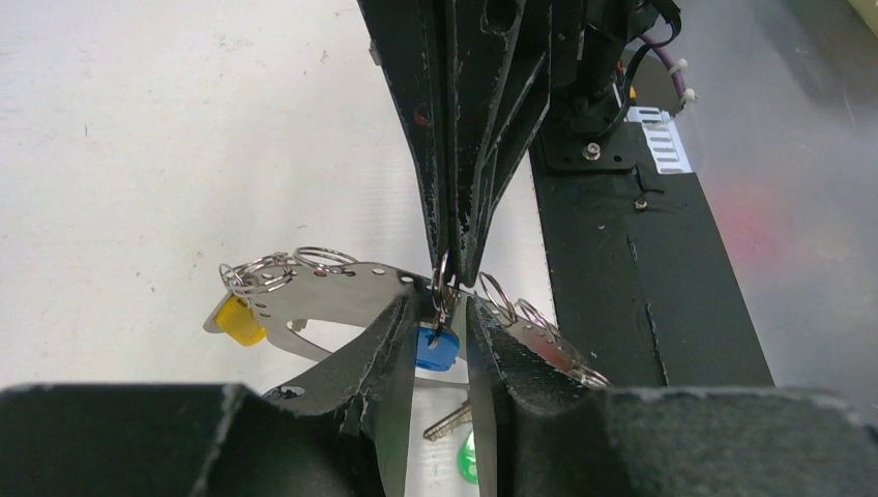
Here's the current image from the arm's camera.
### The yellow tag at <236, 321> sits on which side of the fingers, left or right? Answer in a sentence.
For the yellow tag at <236, 321>, it's left.

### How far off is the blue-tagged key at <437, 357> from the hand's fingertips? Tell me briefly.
Around 24 millimeters, I'd say.

